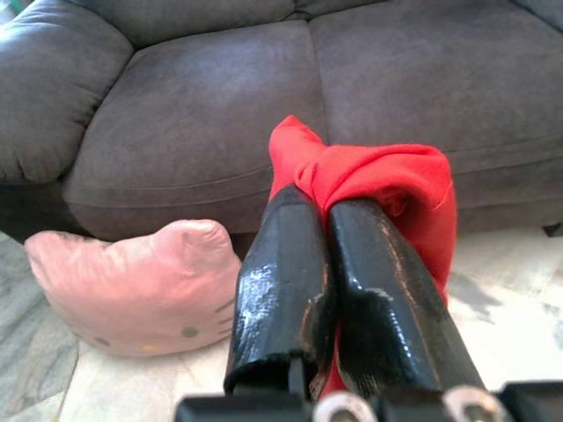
Which is the more distant of the surface at column 345, row 111 and the surface at column 529, row 263?
a. the surface at column 345, row 111 b. the surface at column 529, row 263
b
Which lies at the greater depth: the surface at column 515, row 386 or the surface at column 531, row 230?
a. the surface at column 515, row 386 b. the surface at column 531, row 230
b
If I'm looking through this camera, how far away is the surface at column 197, row 368?
a. 42.8 inches b. 30.1 inches c. 60.9 inches
b
The surface at column 138, row 190 or the surface at column 484, row 337, which one's closer?
a. the surface at column 138, row 190 b. the surface at column 484, row 337
a
Please give distance of the surface at column 515, row 386 from the surface at column 529, row 263.
a. 57.8 inches b. 91.0 inches c. 36.7 inches
c
How far does the surface at column 345, row 111 sit from the surface at column 531, row 230?
a. 23.9 inches b. 14.2 inches c. 67.3 inches d. 40.1 inches
a
